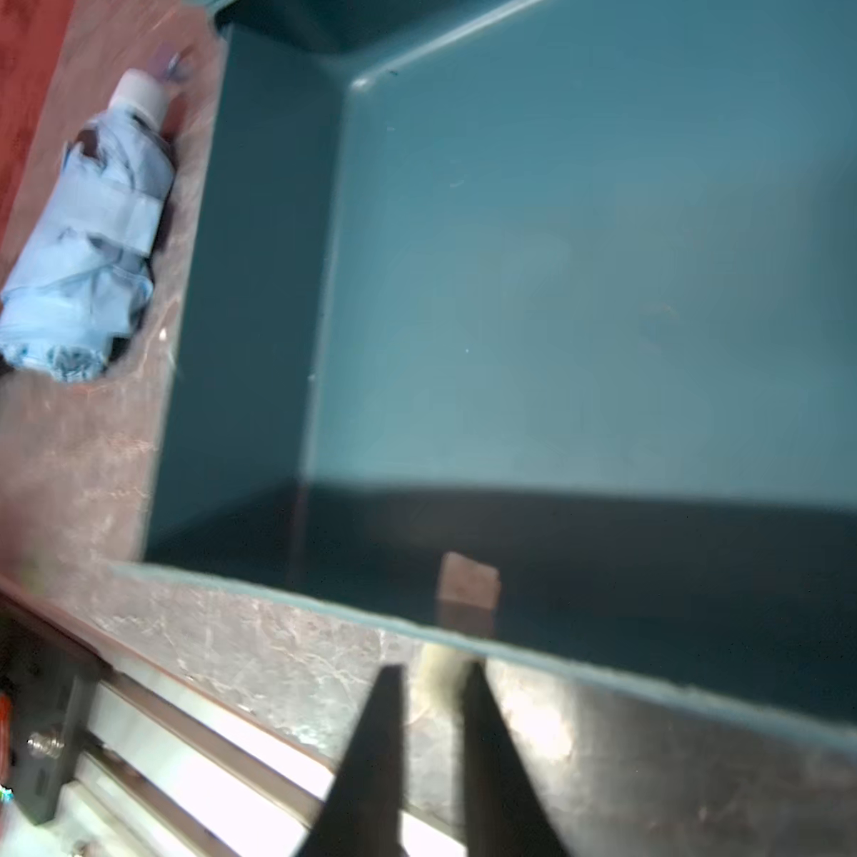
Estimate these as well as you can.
### gripper cam: up or down to line up with the drawer at (600, 298)?
Up.

### My fingers vs the drawer at (600, 298): how far apart, left to right?
Right by 5.0 cm.

### Going 18 cm along the direction the fingers point: short of the drawer at (600, 298) still? Reply YES or NO.
NO.

